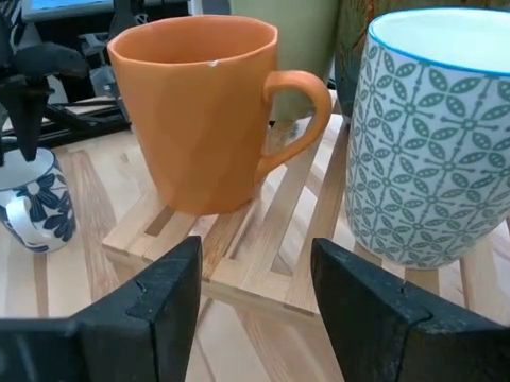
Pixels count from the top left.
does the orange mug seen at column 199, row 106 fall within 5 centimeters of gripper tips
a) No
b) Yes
a) No
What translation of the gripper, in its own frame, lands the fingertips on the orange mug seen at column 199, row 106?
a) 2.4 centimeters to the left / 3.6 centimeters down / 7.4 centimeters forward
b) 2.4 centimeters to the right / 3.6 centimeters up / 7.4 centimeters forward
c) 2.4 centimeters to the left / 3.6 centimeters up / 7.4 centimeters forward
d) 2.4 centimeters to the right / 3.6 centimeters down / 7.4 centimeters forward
c) 2.4 centimeters to the left / 3.6 centimeters up / 7.4 centimeters forward
